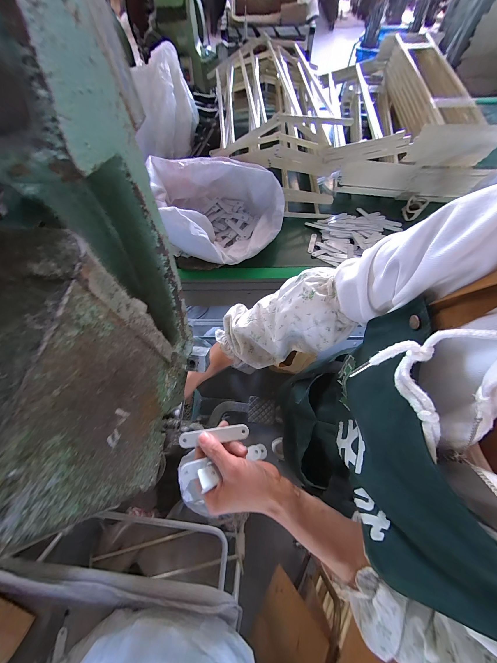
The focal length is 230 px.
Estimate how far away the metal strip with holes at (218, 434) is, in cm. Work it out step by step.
Edge pixels: (178, 441), (249, 431)
Physical size ≈ 9.4 cm
Apparent size = sqrt((249 - 178)^2 + (441 - 431)^2) = 72 px
Depth = focal length * physical size / apparent size = 230 * 9.4 / 72 = 30.0 cm
